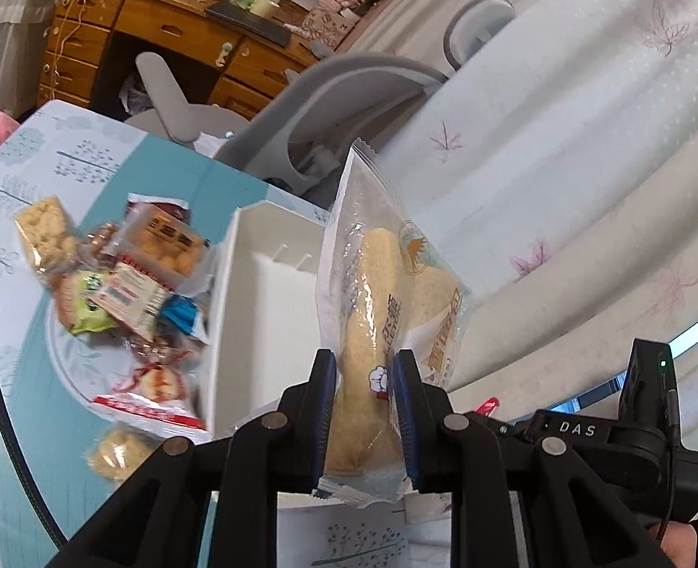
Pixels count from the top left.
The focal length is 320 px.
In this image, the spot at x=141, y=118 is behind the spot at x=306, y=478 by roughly 60.0cm.
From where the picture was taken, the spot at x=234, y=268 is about 39.6cm away.
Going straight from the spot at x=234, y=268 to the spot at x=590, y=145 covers 46.1cm.
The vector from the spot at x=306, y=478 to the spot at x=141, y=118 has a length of 95.4cm.
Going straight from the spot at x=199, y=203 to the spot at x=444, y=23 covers 75.0cm.
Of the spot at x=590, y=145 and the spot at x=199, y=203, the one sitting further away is the spot at x=199, y=203.
